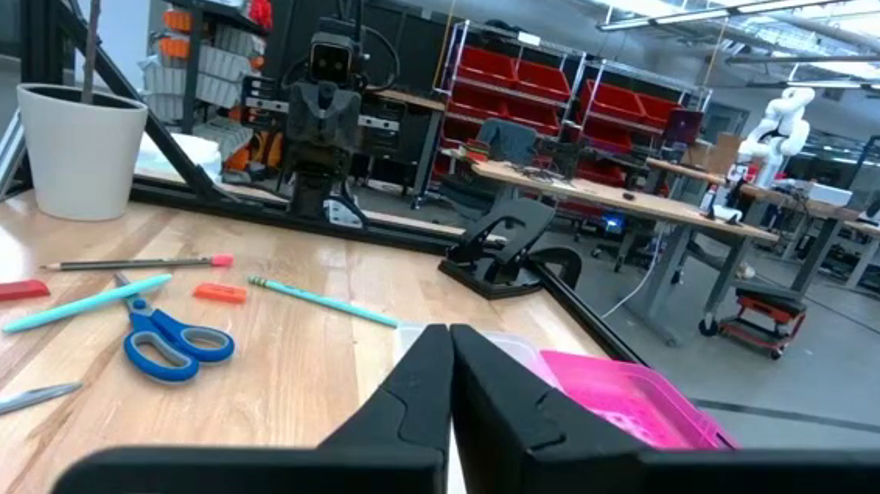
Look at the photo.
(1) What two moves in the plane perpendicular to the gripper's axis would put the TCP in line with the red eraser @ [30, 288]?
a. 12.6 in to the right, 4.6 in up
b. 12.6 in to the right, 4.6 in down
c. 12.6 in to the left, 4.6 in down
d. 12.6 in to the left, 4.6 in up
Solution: c. 12.6 in to the left, 4.6 in down
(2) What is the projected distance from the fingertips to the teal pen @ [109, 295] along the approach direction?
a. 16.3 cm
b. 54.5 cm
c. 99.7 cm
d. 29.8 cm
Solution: d. 29.8 cm
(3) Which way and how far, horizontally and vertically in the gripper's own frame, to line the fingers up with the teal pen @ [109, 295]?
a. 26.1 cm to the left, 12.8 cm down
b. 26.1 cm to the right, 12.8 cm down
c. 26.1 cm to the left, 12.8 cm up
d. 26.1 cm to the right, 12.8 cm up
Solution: a. 26.1 cm to the left, 12.8 cm down
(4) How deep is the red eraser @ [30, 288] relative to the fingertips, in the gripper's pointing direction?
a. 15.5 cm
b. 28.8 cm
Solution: b. 28.8 cm
